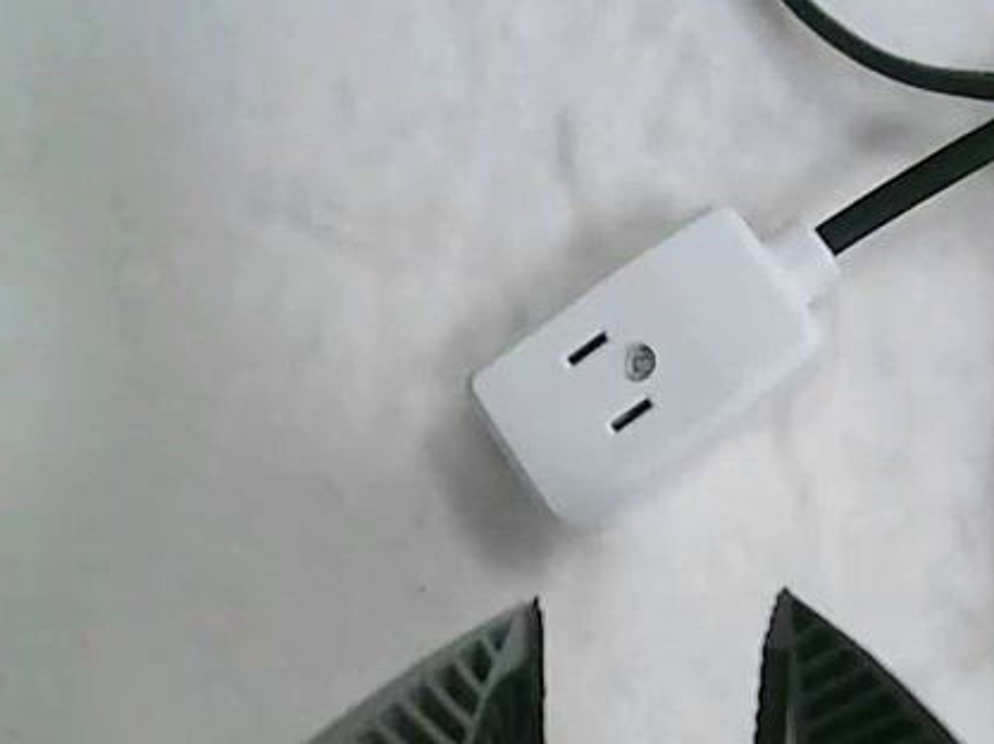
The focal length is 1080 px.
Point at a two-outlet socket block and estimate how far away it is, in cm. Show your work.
Pixel: (661, 356)
Endpoints: (515, 467), (819, 245)
Span in the image = √((819 - 515)² + (467 - 245)²) = 376 px
True span ≈ 4.9 cm
Depth = focal length · true span / span in the image = 1080 · 4.9 / 376 = 14.1 cm
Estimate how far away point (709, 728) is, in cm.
15.4
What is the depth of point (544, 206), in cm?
16.1
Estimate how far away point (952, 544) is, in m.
0.151
